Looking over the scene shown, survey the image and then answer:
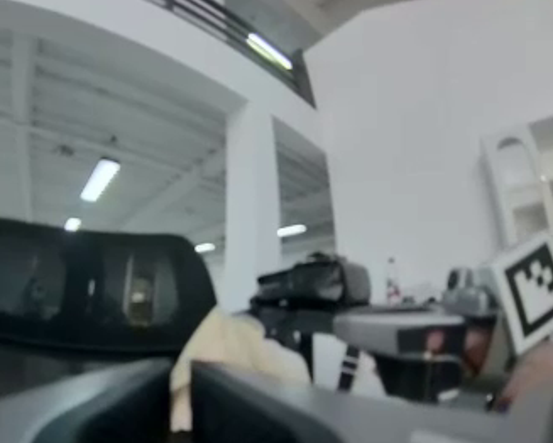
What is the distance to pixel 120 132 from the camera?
6.827 feet

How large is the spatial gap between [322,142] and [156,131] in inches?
60.72

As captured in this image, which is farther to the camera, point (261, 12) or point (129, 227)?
point (129, 227)

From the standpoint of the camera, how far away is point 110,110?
177.4 centimetres

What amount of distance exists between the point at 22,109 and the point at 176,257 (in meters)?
2.150

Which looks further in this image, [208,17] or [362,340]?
[208,17]

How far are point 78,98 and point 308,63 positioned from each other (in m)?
2.437

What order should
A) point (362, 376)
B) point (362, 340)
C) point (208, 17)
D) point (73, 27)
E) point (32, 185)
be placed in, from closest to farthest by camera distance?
point (362, 340)
point (362, 376)
point (73, 27)
point (208, 17)
point (32, 185)

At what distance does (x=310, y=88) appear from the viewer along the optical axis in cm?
287.7

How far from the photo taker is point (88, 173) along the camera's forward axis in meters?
2.616

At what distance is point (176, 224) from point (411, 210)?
13.212 feet

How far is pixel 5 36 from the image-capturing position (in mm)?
815

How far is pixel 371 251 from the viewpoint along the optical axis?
2.064 metres

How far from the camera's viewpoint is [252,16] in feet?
12.106

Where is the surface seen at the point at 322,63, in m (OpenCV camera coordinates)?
(0.583, -1.682, 2.676)

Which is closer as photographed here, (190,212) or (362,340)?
(362,340)

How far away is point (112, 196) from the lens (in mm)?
3312

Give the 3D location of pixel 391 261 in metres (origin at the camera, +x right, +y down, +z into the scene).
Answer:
(0.610, 0.199, 1.392)

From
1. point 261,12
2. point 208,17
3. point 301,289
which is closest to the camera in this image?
point 301,289

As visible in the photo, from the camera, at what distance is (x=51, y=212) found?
3544mm

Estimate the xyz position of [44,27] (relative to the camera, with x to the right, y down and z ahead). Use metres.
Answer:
(-1.053, -1.057, 0.759)

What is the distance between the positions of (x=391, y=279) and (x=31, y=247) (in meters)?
1.487

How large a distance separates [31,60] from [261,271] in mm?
1999
